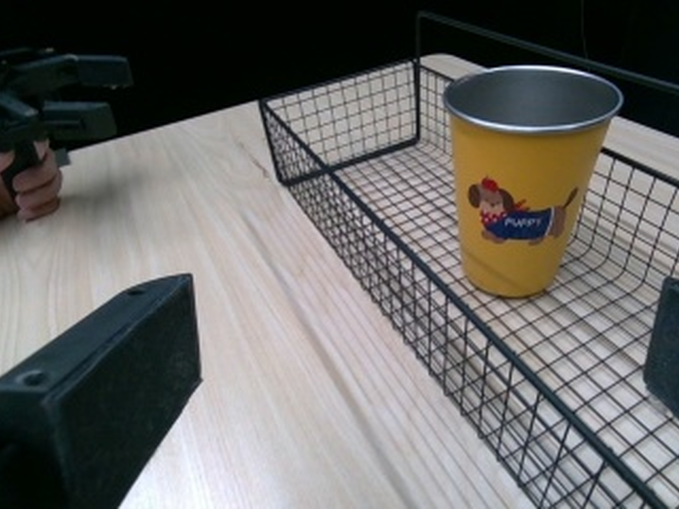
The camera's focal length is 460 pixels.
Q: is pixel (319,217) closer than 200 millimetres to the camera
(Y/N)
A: N
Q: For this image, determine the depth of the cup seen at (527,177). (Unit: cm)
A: Estimated at 20.8 centimetres.
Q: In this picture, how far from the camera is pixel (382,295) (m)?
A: Roughly 0.290 metres.
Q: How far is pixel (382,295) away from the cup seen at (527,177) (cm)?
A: Looks like 11.8 centimetres.
